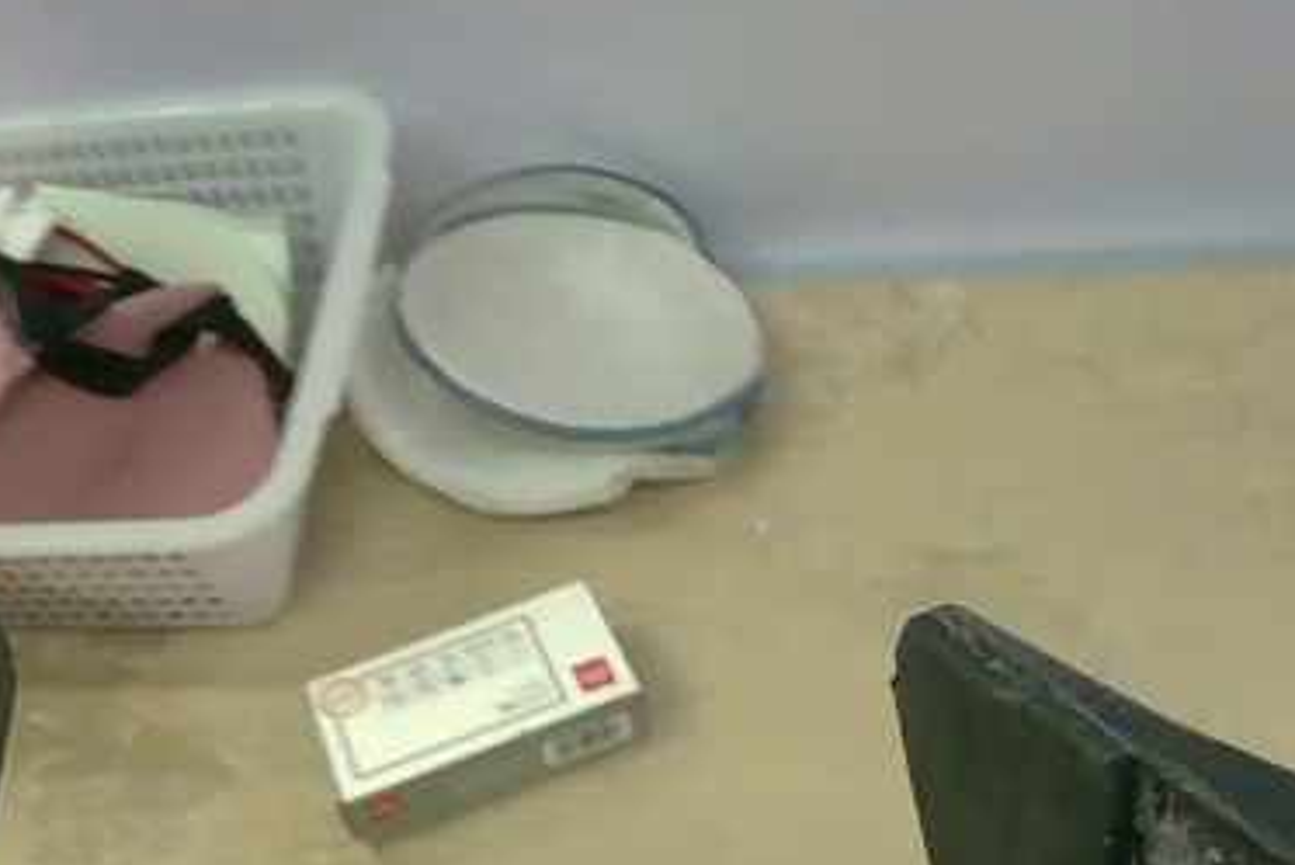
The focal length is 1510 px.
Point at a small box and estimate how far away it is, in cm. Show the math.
Location: (494, 703)
Edges: (331, 767), (627, 656)
Apparent span = √((627 - 331)² + (767 - 656)²) = 316 px
Physical span ≈ 11.1 cm
Depth = focal length · physical span / apparent span = 1510 · 11.1 / 316 = 53.0 cm
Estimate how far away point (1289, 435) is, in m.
0.592
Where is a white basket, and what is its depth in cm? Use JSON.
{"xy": [279, 154], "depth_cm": 69.1}
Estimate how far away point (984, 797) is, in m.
0.128
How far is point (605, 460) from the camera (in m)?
0.598
